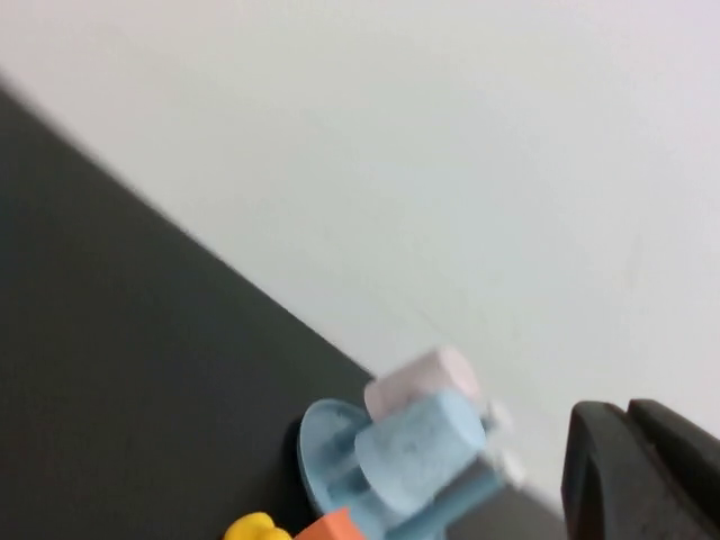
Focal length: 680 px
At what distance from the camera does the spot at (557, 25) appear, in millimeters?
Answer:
600 millimeters
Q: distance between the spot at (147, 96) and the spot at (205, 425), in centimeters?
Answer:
28.3 centimeters
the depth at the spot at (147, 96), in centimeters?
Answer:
58.7 centimeters
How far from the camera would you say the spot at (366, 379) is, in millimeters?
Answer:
793 millimeters
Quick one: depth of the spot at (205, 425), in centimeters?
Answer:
51.4 centimeters
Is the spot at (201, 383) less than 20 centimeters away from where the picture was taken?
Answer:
no
